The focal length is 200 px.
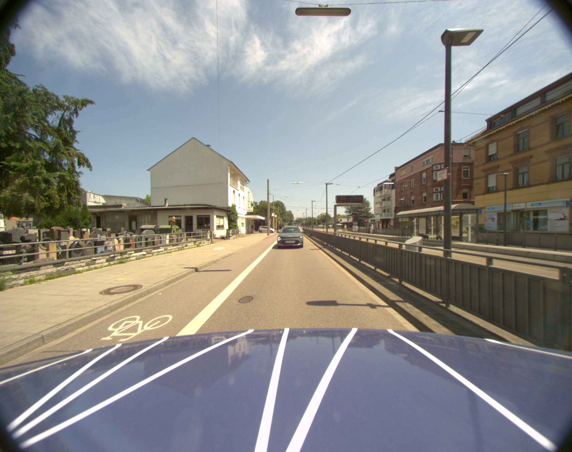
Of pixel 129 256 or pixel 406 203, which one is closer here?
pixel 129 256

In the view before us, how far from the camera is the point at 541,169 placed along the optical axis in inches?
746

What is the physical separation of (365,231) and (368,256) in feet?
110

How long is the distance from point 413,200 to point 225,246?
38990 millimetres

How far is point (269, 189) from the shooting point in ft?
107

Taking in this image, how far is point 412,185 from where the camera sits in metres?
39.8

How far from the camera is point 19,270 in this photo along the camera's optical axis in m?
5.81

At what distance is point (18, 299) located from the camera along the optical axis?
174 inches

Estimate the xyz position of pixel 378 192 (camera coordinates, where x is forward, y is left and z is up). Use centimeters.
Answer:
(5079, -2315, 900)

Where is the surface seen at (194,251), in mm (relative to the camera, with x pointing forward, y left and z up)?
(12548, 5819, -1441)

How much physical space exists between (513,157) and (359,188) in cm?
1704

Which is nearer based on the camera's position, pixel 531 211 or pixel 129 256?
pixel 129 256

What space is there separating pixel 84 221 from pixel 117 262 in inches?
587

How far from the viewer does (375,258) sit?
6111 mm

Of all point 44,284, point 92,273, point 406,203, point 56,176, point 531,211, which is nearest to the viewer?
point 44,284

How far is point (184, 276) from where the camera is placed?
21.5 ft

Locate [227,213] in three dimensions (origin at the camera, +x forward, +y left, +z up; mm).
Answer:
(26041, 7697, 1939)

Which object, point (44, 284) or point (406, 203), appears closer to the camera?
point (44, 284)

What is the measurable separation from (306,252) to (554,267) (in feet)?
34.5

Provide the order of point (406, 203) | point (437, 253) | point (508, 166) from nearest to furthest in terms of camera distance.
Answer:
point (437, 253) < point (508, 166) < point (406, 203)

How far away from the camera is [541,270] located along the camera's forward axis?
7.72m

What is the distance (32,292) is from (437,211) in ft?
72.4

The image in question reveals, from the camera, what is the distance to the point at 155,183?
2974cm
